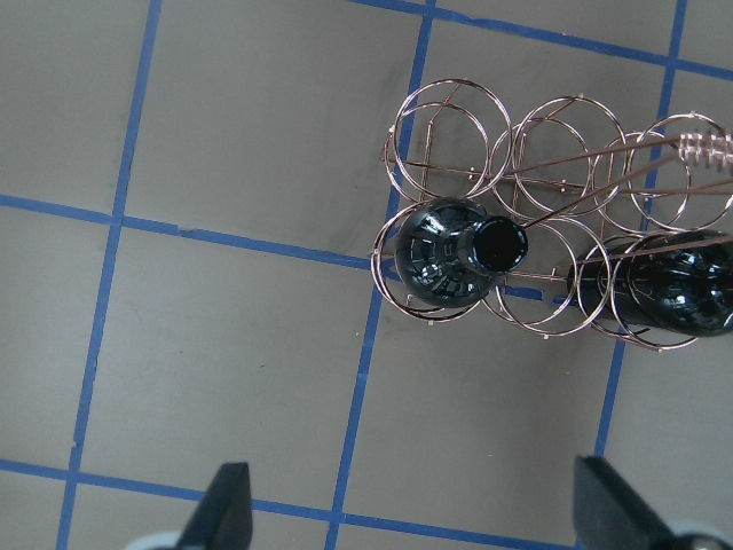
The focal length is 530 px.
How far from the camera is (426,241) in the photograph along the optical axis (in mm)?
322

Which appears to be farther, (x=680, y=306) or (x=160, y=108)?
(x=160, y=108)

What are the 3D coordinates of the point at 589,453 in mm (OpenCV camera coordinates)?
(206, 173, 504)

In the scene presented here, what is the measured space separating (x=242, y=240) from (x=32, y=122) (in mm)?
214

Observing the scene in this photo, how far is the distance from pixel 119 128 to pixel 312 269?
214 millimetres

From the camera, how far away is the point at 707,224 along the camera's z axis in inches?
18.72

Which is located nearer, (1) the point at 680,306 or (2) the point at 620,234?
(1) the point at 680,306

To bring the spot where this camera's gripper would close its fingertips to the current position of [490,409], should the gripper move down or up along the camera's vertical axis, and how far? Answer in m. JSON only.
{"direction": "down", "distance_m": 0.070}

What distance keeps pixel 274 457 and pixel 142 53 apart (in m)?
0.39

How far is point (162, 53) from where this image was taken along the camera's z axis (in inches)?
18.69

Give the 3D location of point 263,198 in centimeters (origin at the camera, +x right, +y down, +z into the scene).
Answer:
(-10.0, -6.6, 48.3)

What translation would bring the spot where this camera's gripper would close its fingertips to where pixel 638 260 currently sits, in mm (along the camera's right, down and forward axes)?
(173, -68, 207)

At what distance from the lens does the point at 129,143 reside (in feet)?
1.56

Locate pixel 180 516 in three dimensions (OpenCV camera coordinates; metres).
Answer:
(-0.179, 0.227, 0.489)

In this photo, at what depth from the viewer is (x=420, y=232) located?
328mm

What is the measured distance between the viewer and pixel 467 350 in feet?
1.63

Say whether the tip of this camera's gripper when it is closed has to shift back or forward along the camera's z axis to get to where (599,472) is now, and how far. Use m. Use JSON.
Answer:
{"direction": "back", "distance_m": 0.027}

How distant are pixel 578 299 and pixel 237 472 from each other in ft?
1.24

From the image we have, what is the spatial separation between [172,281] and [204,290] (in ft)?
0.10

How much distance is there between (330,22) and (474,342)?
1.056ft

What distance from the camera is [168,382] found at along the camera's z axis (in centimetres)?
48.5

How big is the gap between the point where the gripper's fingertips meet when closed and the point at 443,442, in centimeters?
35.7

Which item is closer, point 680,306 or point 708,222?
point 680,306

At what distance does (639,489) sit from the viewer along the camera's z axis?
0.51 metres

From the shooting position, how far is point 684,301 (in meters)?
0.33
